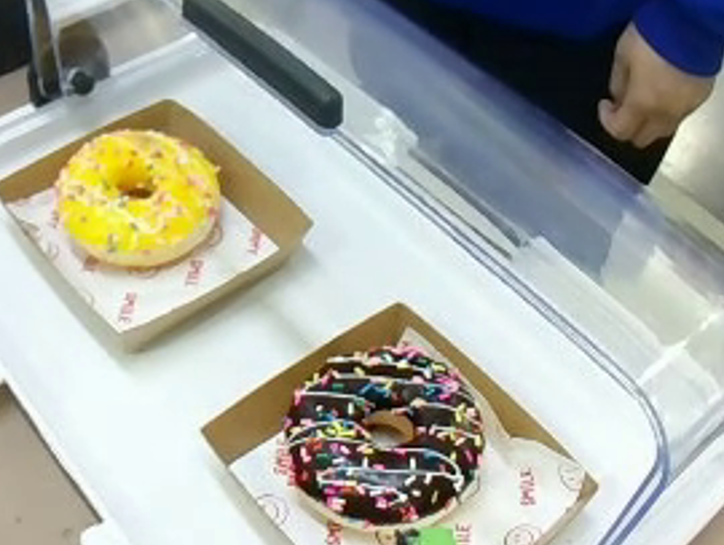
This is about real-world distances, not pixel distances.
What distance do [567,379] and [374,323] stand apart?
111mm

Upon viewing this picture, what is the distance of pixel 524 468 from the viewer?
1.516ft

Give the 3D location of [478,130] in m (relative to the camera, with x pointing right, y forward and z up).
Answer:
(0.046, 0.372, 0.054)

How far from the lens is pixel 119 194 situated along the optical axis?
53.3 cm

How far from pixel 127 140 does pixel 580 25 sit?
393mm

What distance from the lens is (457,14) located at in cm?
84.3

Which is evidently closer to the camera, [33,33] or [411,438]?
[411,438]

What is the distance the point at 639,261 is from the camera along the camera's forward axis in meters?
0.35

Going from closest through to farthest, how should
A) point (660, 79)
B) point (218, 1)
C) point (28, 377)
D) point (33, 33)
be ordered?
point (218, 1), point (28, 377), point (33, 33), point (660, 79)

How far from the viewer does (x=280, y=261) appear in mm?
531

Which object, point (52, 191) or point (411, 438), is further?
point (52, 191)

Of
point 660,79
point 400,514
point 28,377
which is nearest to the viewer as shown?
point 400,514

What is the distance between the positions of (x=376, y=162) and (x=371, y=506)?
6.29 inches

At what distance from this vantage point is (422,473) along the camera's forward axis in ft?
1.41

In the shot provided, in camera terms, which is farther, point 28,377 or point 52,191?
point 52,191

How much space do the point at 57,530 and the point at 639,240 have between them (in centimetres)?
29.4

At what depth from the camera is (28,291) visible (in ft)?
1.71

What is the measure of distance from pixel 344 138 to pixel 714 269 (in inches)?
5.91

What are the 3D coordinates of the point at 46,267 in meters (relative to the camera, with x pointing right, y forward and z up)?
(-0.179, 0.532, 0.003)

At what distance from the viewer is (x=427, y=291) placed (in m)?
0.54

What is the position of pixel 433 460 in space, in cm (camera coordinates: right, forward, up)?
(3.3, 43.5, -8.5)

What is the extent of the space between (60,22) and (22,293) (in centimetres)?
16.8

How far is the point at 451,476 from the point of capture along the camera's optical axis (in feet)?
1.42
